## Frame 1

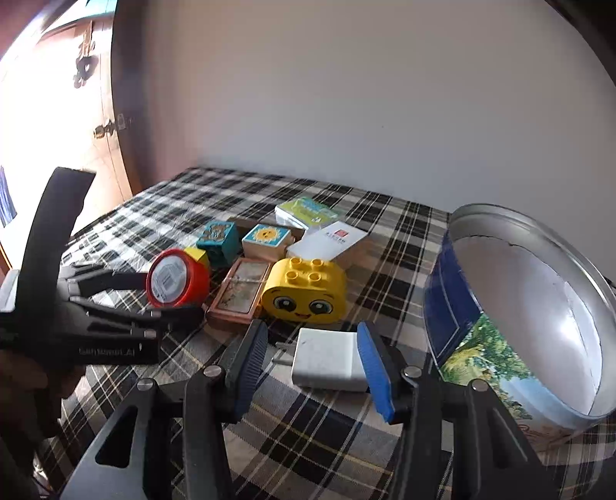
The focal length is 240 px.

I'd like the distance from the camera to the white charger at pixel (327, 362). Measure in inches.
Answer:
5.2 inches
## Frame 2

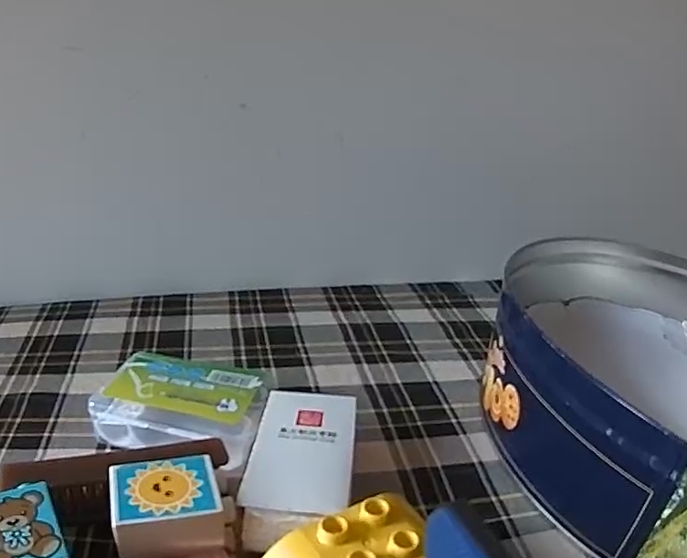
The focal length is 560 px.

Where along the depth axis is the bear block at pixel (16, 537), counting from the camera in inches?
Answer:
5.6 inches
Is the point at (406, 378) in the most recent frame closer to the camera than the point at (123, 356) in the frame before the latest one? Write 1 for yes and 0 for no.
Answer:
0
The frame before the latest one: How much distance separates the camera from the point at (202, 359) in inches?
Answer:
6.0 inches
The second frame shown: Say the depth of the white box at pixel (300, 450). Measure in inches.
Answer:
8.4 inches
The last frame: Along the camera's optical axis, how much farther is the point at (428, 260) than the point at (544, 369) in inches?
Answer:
8.7 inches
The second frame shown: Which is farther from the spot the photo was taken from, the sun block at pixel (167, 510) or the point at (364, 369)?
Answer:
The point at (364, 369)
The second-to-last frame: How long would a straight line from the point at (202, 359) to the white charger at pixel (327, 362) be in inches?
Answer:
3.7 inches
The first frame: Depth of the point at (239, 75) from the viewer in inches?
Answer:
14.3 inches
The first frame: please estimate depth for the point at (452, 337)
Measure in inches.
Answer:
4.9 inches
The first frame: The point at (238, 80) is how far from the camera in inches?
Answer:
14.6 inches
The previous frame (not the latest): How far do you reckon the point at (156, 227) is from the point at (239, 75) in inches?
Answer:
14.0 inches
